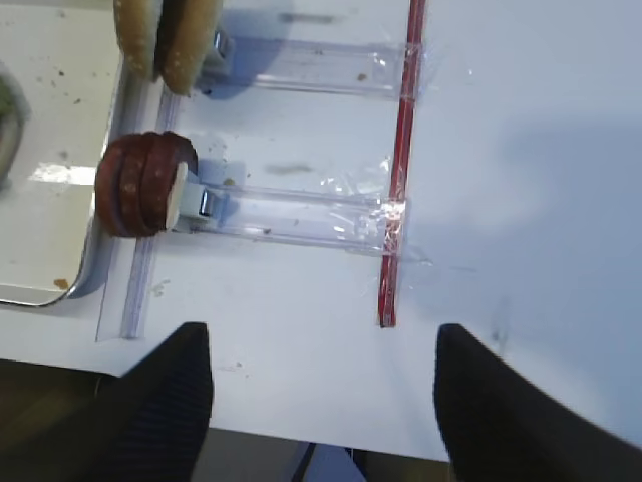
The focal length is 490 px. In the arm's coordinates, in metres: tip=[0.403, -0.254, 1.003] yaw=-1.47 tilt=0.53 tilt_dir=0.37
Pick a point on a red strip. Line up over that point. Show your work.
Red strip: at (391, 261)
Going straight down, the gripper lands at: (366, 317)
Offset right in the picture ≈ 0.017 m
Offset up in the picture ≈ 0.036 m
Picture right, in the arm's axes = (cos(yaw), sin(yaw)) = (cos(-1.47), sin(-1.47)) = (0.101, -0.995)
Picture up, in the arm's axes = (-sin(yaw), cos(yaw)) = (0.995, 0.101)
Move = offset right × picture right + offset up × picture up = 0.017 × (0.101, -0.995) + 0.036 × (0.995, 0.101) = (0.038, -0.013) m
New position = tip + move = (0.403, -0.254) + (0.038, -0.013) = (0.441, -0.267) m
Length of the move = √(0.038² + (-0.013)²) = 0.040 m
Lined up before the move (within 0.02 m)? 0.040 ≥ 0.02, so no
